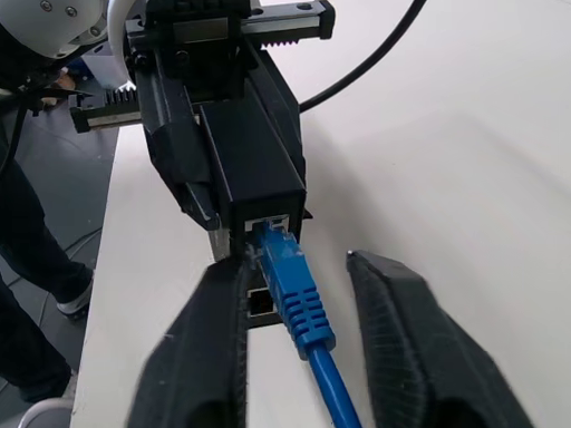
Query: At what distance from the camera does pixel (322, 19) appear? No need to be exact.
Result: ~0.16 m
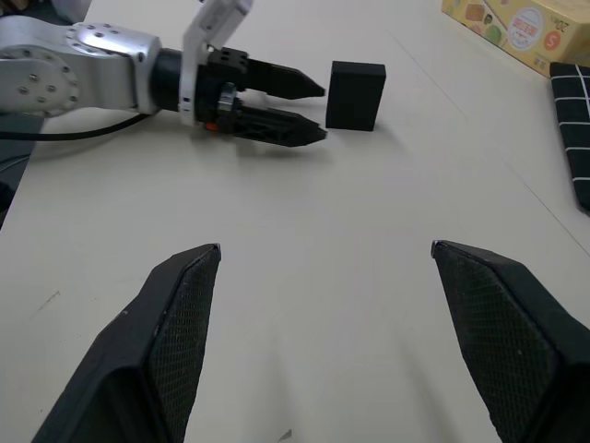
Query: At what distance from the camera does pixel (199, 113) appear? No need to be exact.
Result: ~0.28 m
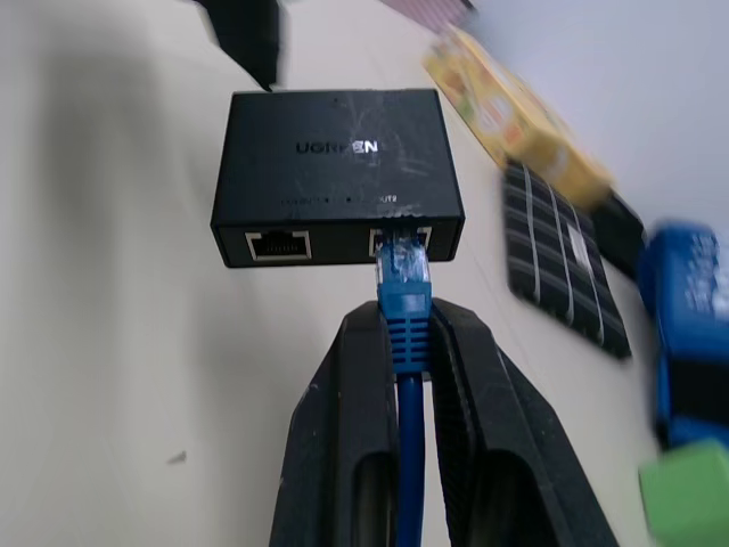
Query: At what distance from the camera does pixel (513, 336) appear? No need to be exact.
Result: ~0.32 m
